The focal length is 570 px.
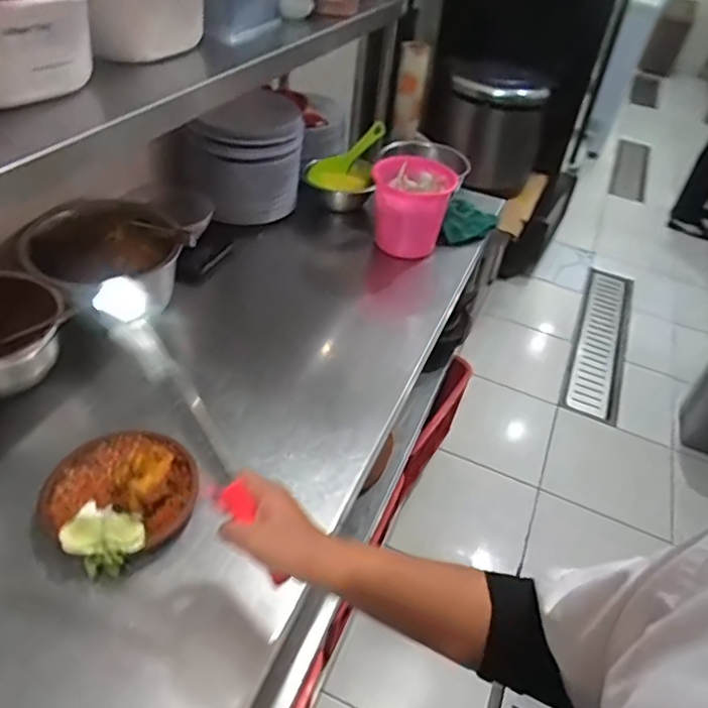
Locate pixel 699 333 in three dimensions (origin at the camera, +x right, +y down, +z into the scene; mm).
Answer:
(1489, -89, 2476)

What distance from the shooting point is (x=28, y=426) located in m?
0.796

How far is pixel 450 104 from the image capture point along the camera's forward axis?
2.099m

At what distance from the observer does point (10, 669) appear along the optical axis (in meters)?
0.533

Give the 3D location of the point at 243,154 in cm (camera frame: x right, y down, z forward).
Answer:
(-20.3, -36.5, 105.4)

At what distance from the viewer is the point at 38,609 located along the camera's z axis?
56.8cm

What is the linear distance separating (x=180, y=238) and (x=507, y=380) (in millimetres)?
2035

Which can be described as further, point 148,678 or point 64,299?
point 64,299

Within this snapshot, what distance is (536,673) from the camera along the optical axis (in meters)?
0.418

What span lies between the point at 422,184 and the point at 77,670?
3.113 feet

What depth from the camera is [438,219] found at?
1.092 m

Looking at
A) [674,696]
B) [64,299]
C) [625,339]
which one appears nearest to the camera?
[674,696]

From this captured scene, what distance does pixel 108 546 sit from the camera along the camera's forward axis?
1.901 ft

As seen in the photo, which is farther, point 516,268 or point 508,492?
point 516,268

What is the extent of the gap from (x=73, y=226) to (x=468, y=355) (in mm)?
2000

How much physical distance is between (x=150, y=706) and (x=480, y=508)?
4.238 feet

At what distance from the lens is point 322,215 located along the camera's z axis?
3.981 ft

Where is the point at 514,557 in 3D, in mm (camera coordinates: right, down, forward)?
(468, 592, 1672)

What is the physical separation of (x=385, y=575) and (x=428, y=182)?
834mm

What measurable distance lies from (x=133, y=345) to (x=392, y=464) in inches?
30.78

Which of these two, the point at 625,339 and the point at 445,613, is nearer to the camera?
the point at 445,613

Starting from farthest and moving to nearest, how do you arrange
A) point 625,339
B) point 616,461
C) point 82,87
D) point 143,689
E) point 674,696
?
point 625,339 → point 616,461 → point 82,87 → point 143,689 → point 674,696

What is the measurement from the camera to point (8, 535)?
782mm
